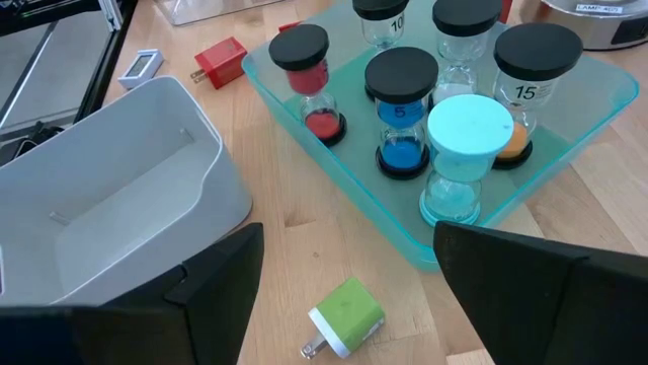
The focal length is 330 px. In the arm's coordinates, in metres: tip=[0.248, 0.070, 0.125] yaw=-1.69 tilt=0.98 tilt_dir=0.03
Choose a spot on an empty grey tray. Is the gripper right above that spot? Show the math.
Empty grey tray: at (111, 219)
Where the gripper would land: (380, 314)
Error right in the image ~ -0.254 m
Error up in the image ~ 0.105 m
Image right, in the arm's axes = (cos(yaw), sin(yaw)) = (cos(-1.69), sin(-1.69)) = (-0.119, -0.993)
Image up, in the arm's axes = (-sin(yaw), cos(yaw)) = (0.993, -0.119)
Move = error right * image right + error up * image up = -0.254 * (-0.119, -0.993) + 0.105 * (0.993, -0.119) = (0.134, 0.240) m
Target = tip + move = (0.248, 0.070) + (0.134, 0.240) = (0.382, 0.310) m
Length of the move = sqrt(0.134**2 + 0.240**2) = 0.275 m
Lined up (within 0.02 m)? 0.275 >= 0.02, so no
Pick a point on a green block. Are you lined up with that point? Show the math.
Green block: at (344, 316)
Where the gripper would land: (380, 314)
Error right in the image ~ -0.022 m
Error up in the image ~ -0.001 m
Image right, in the arm's axes = (cos(yaw), sin(yaw)) = (cos(-1.69), sin(-1.69)) = (-0.119, -0.993)
Image up, in the arm's axes = (-sin(yaw), cos(yaw)) = (0.993, -0.119)
Move = error right * image right + error up * image up = -0.022 * (-0.119, -0.993) + (-0.001) * (0.993, -0.119) = (0.002, 0.022) m
Target = tip + move = (0.248, 0.070) + (0.002, 0.022) = (0.250, 0.092) m
Length of the move = sqrt(0.002**2 + 0.022**2) = 0.022 m
Lined up (within 0.02 m)? 0.022 >= 0.02, so no
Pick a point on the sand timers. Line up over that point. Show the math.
Sand timers: at (466, 152)
Where the gripper would land: (380, 314)
Error right in the image ~ 0.055 m
Error up in the image ~ 0.062 m
Image right, in the arm's axes = (cos(yaw), sin(yaw)) = (cos(-1.69), sin(-1.69)) = (-0.119, -0.993)
Image up, in the arm's axes = (-sin(yaw), cos(yaw)) = (0.993, -0.119)
Move = error right * image right + error up * image up = 0.055 * (-0.119, -0.993) + 0.062 * (0.993, -0.119) = (0.055, -0.062) m
Target = tip + move = (0.248, 0.070) + (0.055, -0.062) = (0.303, 0.008) m
Length of the move = sqrt(0.055**2 + (-0.062)**2) = 0.083 m
Lined up before moving (within 0.02 m)? 0.083 >= 0.02, so no
